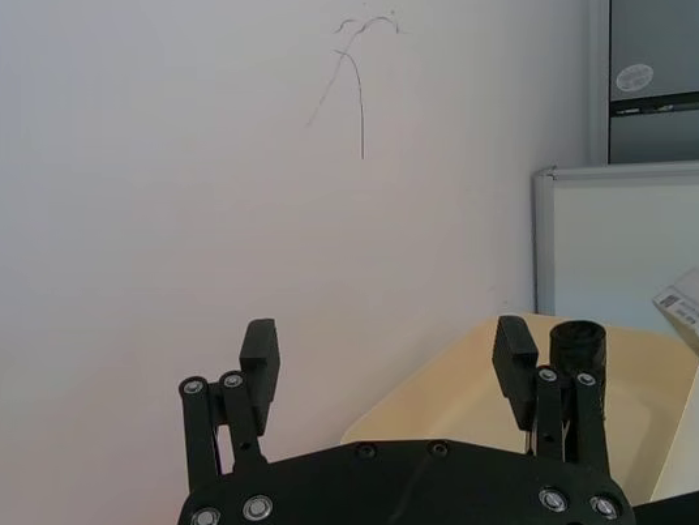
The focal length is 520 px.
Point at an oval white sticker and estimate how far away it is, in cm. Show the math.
Position in the image: (635, 76)
Edges: (616, 78), (652, 78)
Span in pixels = 652 - 616 = 36 px
Real span ≈ 6.9 cm
Distance from the camera = focal length * real span / span in pixels = 520 * 6.9 / 36 = 99.7 cm
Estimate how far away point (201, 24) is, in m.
0.387
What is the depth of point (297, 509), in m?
0.111
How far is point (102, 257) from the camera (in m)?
0.353
